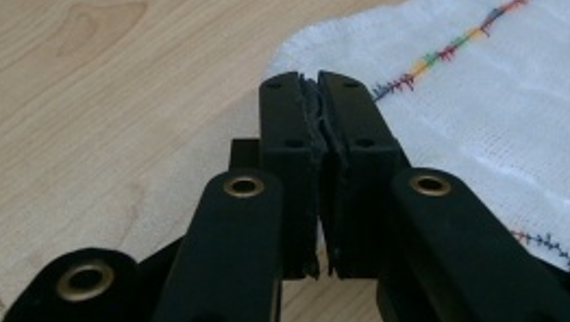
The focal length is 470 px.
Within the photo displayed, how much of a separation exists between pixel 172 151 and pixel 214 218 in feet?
0.274

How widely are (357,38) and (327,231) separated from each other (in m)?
0.100

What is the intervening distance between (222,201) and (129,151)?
0.084m

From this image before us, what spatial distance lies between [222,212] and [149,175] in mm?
80

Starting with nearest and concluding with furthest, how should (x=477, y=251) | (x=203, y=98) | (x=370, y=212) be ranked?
1. (x=477, y=251)
2. (x=370, y=212)
3. (x=203, y=98)

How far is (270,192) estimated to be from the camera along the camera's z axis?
0.251ft

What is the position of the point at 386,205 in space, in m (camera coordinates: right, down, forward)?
(0.017, 0.007, 0.080)

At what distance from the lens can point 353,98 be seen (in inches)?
4.02

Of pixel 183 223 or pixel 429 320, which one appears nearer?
pixel 429 320

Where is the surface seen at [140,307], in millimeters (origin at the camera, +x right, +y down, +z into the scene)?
(-19, 19, 63)

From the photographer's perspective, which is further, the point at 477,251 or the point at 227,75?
the point at 227,75

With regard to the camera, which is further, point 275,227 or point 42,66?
point 42,66

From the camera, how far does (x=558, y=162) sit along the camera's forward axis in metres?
0.150

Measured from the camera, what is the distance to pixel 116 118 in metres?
0.153

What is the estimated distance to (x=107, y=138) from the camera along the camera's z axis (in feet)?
0.491

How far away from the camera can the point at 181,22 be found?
175mm

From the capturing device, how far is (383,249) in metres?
0.086

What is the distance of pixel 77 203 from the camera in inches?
5.46

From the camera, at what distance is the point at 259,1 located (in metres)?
0.183

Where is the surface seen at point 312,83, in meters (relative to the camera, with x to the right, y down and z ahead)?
(0.007, -0.021, 0.126)

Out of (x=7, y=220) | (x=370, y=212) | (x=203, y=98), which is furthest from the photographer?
(x=203, y=98)

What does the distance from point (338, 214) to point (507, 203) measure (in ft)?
0.243

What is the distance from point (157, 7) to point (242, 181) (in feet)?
0.406
